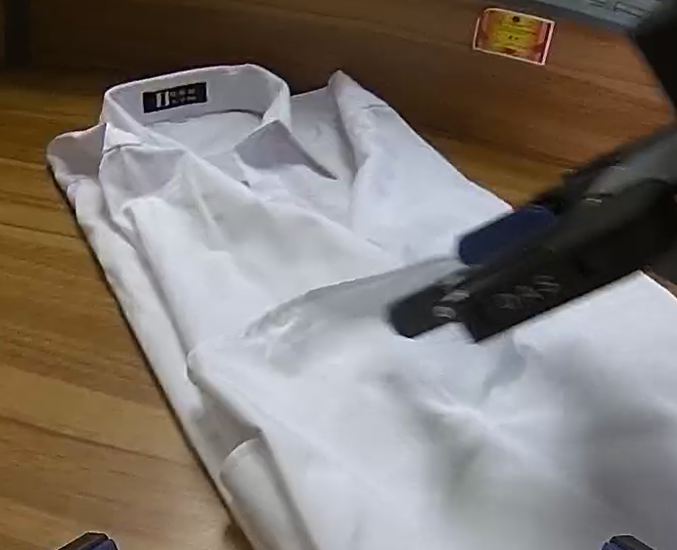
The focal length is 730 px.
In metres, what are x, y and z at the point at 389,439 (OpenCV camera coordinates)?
(0.021, 0.066, 0.294)

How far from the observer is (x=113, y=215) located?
425 millimetres

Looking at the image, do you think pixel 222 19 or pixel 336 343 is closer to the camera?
pixel 336 343

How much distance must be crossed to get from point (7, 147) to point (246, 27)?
22.2 cm

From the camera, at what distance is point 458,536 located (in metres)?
0.254

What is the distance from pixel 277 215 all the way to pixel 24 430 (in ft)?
0.586

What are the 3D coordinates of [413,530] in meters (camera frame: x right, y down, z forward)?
(0.027, 0.091, 0.253)

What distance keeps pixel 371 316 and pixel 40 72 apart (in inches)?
18.05

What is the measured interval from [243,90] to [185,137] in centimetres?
6.8

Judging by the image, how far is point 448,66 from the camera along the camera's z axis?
1.964 ft

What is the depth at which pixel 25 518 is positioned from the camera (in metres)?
0.281

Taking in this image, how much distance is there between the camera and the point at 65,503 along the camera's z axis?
0.290 m

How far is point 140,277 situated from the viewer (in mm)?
391

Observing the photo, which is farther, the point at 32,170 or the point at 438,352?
the point at 32,170

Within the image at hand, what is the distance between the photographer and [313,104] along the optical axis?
59.9 centimetres

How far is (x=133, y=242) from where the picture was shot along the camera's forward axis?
1.355ft

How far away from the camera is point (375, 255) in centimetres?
39.7

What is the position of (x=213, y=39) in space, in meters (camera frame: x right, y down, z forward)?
(-0.109, -0.207, 0.618)

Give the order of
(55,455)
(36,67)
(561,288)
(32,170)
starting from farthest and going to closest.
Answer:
(36,67)
(32,170)
(55,455)
(561,288)

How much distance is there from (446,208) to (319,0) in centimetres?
23.5

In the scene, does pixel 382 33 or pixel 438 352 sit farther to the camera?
pixel 382 33

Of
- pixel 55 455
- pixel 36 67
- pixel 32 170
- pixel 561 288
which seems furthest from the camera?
pixel 36 67

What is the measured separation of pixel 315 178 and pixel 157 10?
0.256 metres
